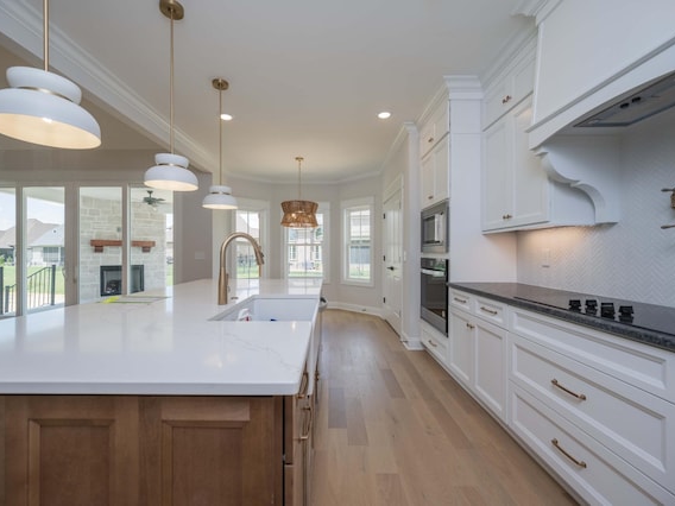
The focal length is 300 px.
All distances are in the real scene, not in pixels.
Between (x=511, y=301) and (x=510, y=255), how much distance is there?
3.43 ft

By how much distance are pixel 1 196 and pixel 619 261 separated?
23.7 feet

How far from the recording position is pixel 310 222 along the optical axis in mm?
4048

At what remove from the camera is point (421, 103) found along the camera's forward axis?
310 centimetres

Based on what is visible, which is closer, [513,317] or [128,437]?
[128,437]

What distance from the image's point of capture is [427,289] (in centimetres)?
325

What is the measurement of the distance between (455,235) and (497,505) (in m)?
1.87

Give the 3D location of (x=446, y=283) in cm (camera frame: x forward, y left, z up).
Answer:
(273, -97, -27)

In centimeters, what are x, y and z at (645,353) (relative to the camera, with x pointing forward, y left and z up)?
(107, -106, -35)

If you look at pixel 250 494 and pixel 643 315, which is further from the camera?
pixel 643 315

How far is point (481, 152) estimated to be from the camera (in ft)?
8.90

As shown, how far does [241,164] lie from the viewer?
5.06 meters

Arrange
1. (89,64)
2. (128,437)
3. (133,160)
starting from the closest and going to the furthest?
(128,437), (89,64), (133,160)

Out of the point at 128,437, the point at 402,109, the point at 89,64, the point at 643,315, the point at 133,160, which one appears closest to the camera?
the point at 128,437

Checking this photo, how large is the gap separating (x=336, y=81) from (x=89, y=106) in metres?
2.53

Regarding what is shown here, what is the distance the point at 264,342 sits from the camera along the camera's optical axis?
2.94 feet

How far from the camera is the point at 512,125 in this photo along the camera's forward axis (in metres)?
2.26

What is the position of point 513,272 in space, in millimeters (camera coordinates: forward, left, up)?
(2676, -1541, -172)

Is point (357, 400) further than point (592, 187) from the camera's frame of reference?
Yes

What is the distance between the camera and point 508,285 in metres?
2.50

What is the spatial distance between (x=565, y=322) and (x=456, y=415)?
3.78 feet

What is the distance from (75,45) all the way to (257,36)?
136 centimetres

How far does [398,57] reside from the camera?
7.73 feet
